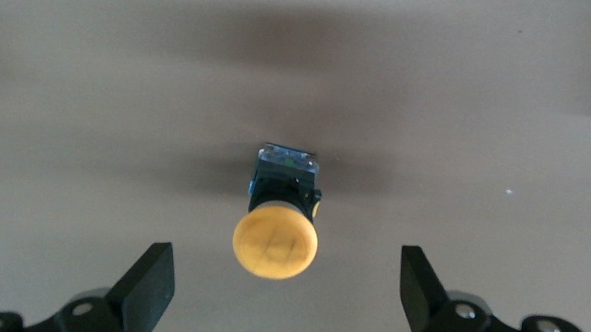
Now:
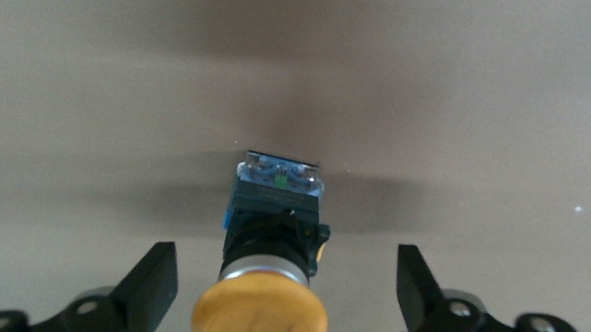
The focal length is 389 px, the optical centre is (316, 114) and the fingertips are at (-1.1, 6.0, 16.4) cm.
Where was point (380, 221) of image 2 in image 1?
[360, 196]
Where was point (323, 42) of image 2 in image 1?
[320, 64]
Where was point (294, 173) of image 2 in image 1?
[298, 158]
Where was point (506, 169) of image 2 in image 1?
[453, 160]
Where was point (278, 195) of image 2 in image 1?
[287, 170]
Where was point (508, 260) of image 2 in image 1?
[458, 230]
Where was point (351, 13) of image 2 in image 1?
[340, 43]
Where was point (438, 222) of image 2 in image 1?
[404, 199]
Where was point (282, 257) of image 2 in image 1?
[290, 202]
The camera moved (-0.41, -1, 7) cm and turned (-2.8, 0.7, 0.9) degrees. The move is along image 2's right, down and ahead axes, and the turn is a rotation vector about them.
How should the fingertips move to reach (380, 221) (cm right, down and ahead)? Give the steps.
In image 1: (360, 196)
Lens distortion: small
Corrected for the turn = (360, 196) rotated by (2.8, -0.7, -0.9) degrees = (356, 176)
Parallax in y = 176 - 221 = -45 px
Pixels from centre = 176 - 114 = 62 px
Depth = (focal length × move down - pixels from centre × move ahead) / parallax = (389 × (-1) - 62 × 7) / (-45) = (-389 - 434) / (-45) = -823 / (-45) = 18.3 cm
Right of the camera = (x - centre x) × depth / focal length = (380 - 316) × 18.3 / 389 = 3.0 cm
Down from the camera = (y - centre y) × depth / focal length = (221 - 114) × 18.3 / 389 = 5.0 cm
Offset = (right, down, depth) - fingertips = (3.0, 5.0, 18.3) - (-1.1, 6.0, 16.4) = (4.1, -1.0, 1.9) cm
Would closing now pinch that exact spot? no
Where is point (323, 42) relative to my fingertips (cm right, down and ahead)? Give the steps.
In image 1: (320, 64)
Lens distortion: small, but the shift is too small to rely on once the turn is undone
Depth ≈ 15.5 cm
Right of the camera = (x - centre x) × depth / focal length = (323 - 316) × 15.5 / 389 = 0.3 cm
Down from the camera = (y - centre y) × depth / focal length = (42 - 114) × 15.5 / 389 = -2.9 cm
Offset = (right, down, depth) - fingertips = (0.3, -2.9, 15.5) - (-1.1, 6.0, 16.4) = (1.4, -8.9, -0.9) cm
Would closing now pinch that exact spot? no
